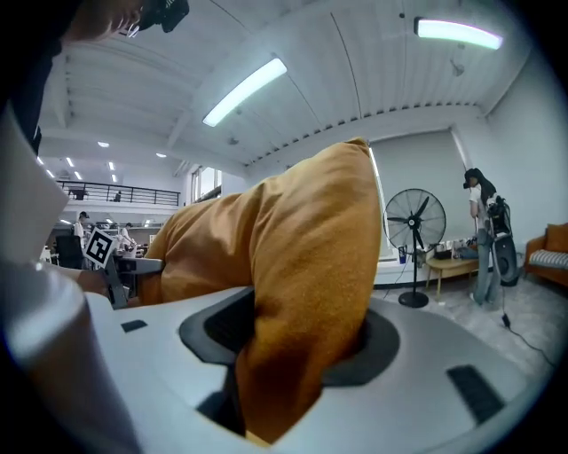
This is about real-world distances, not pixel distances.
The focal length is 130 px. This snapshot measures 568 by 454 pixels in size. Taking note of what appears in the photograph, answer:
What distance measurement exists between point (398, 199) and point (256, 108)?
2.284 m

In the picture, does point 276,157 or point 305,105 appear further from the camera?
point 276,157

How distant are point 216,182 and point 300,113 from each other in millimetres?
4199

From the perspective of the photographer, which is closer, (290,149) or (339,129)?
(339,129)

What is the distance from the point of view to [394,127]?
1591mm

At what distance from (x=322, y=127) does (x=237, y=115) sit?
1.495 meters

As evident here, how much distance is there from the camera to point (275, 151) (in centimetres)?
279.5

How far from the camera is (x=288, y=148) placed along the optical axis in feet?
8.645

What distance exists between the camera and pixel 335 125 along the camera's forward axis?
2.051 m

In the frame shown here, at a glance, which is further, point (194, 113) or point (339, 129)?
point (339, 129)

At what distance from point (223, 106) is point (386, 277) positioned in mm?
3236

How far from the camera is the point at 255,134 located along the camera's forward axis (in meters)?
2.149

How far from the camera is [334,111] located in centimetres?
170.2

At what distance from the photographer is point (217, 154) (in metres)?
2.520

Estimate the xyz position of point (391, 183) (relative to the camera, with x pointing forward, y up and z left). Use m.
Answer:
(1.883, 0.709, -1.772)

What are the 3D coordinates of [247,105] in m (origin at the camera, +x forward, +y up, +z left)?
(1.468, 1.689, 0.569)

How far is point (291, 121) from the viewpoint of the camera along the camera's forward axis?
6.351 ft
